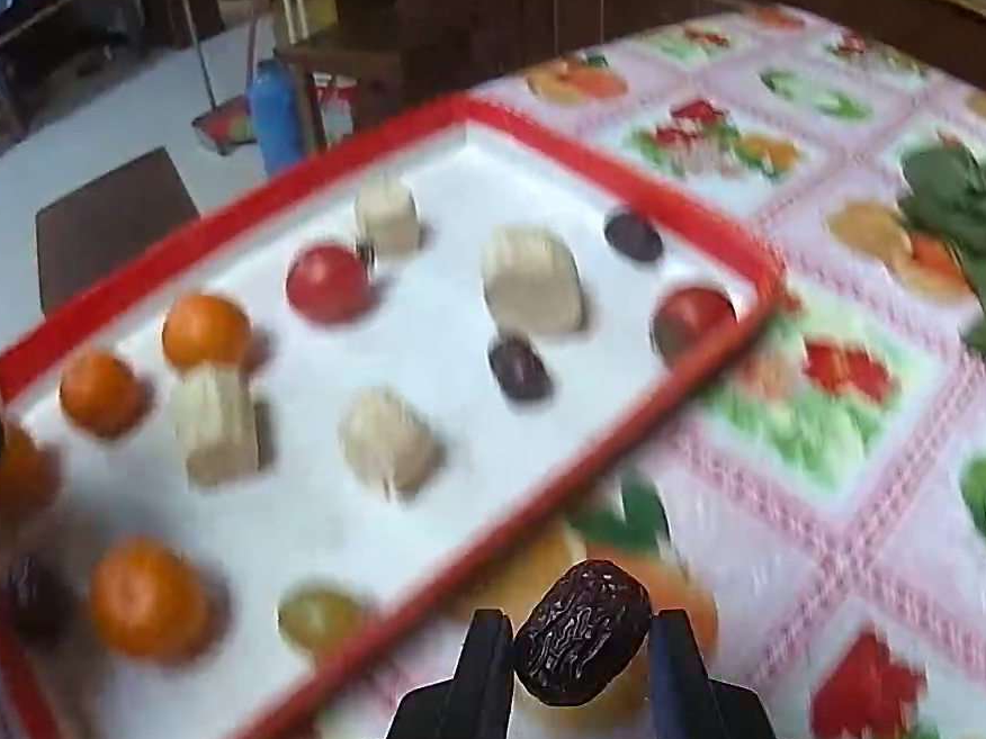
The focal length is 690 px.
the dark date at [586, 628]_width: 0.019 meters
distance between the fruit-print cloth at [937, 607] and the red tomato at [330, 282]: 0.240 meters
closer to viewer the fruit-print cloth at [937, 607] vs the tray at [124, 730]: the tray
